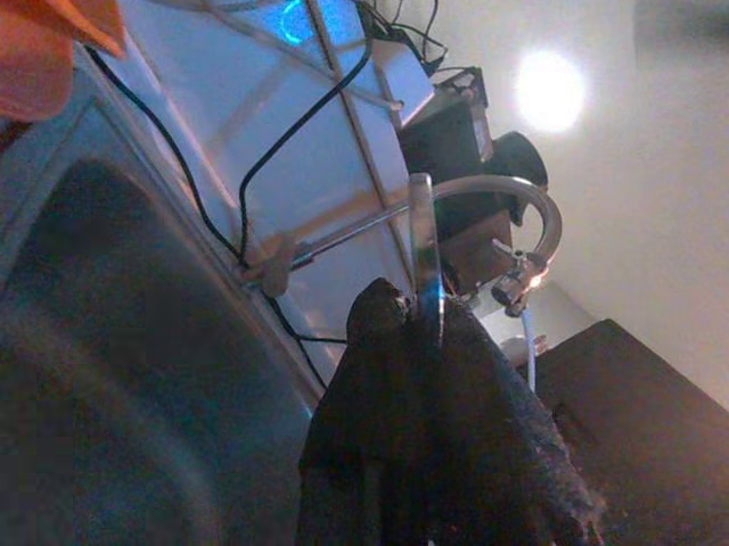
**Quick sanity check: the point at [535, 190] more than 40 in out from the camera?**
No.

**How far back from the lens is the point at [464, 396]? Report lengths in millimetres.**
~66 mm.

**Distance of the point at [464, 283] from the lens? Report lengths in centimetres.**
~70.8 cm.

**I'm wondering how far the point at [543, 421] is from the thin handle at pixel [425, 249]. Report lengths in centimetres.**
~3.5 cm.

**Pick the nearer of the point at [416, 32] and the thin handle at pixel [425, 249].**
The thin handle at pixel [425, 249].

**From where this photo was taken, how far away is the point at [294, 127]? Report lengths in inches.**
~15.8 in.

